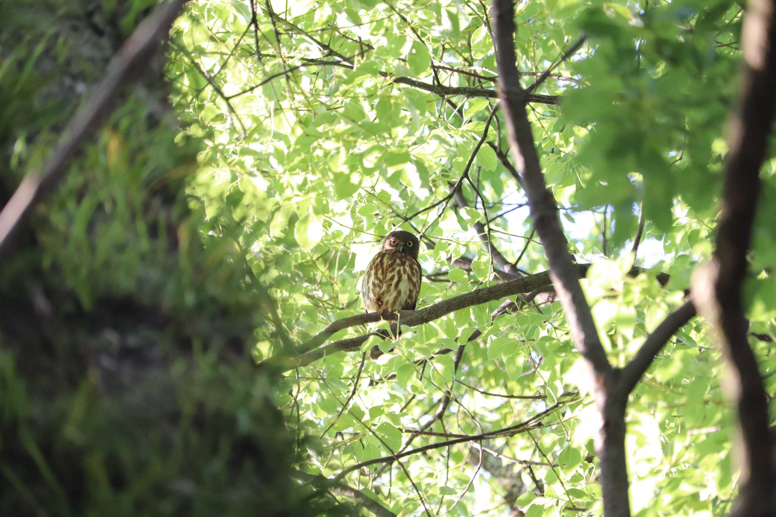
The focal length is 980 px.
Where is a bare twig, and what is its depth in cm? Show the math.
Location: (463, 439)
Edges: (335, 477), (577, 397)
Span in the image = sqrt((577 - 335)^2 + (477 - 397)^2) = 255 px
Physical span: about 58.4 cm
Distance from the camera = focal length * physical span / span in the image = 980 * 58.4 / 255 = 224.4 cm
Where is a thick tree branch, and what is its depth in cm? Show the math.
Location: (421, 316)
Edges: (259, 363), (663, 273)
Span in the image = sqrt((663 - 259)^2 + (363 - 273)^2) = 414 px
Physical span: about 92.3 cm
Distance from the camera = focal length * physical span / span in the image = 980 * 92.3 / 414 = 218.5 cm
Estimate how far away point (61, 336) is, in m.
1.27
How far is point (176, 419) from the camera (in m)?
1.26
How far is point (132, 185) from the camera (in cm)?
132.2
